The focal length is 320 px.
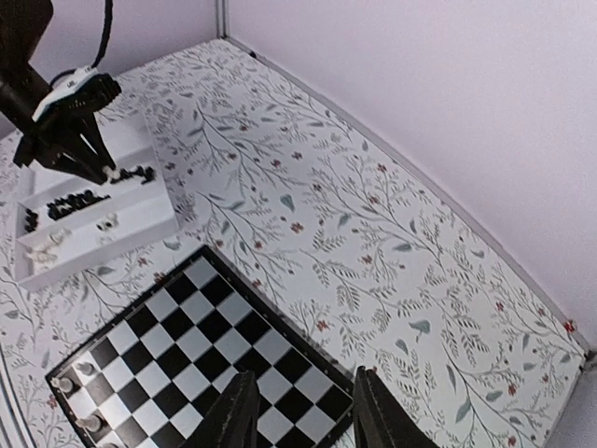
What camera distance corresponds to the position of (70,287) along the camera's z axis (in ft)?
1.172

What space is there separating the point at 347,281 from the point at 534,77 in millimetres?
372

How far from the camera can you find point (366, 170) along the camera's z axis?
52.0cm

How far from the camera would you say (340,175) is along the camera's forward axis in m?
0.509

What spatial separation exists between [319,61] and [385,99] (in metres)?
0.176

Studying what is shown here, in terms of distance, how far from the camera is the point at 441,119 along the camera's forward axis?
1.508 feet

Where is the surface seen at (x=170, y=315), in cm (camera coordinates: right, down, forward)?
(-15.2, 11.0, 34.2)

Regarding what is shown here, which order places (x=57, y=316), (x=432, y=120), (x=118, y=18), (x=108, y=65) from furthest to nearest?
(x=108, y=65)
(x=118, y=18)
(x=432, y=120)
(x=57, y=316)

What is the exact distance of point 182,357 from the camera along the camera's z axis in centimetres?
31.6

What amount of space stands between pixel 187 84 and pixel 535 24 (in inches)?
25.74

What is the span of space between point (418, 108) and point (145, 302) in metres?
0.500

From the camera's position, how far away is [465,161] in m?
0.465

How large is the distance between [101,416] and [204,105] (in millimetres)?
554

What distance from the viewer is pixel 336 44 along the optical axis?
1.775ft

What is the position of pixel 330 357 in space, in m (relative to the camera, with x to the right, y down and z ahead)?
(0.036, 0.158, 0.350)

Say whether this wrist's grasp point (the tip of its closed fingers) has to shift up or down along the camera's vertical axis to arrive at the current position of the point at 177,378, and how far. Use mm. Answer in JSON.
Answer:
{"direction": "down", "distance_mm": 119}

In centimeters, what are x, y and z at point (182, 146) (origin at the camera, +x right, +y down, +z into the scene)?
(-20.4, -13.2, 51.7)

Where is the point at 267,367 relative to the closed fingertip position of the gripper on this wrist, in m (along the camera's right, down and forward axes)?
(-0.037, 0.106, 0.229)

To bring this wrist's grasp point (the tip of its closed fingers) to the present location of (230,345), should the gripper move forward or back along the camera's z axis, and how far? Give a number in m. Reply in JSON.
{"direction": "forward", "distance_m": 0.238}

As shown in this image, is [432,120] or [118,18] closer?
[432,120]

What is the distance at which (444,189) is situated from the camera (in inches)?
20.57

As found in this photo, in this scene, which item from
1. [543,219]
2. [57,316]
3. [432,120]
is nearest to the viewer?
[57,316]

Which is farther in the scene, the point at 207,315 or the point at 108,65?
the point at 108,65

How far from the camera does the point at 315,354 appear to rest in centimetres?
33.5

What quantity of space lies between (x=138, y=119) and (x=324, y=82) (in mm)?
387

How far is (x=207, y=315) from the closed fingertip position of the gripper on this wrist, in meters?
0.282
